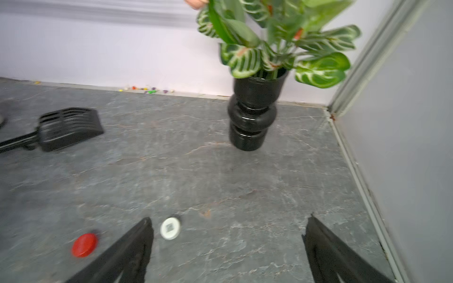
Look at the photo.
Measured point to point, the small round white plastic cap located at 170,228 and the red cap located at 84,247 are 12.9 centimetres apart.
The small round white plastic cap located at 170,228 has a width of 3.5 centimetres.
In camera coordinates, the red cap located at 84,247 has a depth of 24.5 centimetres.
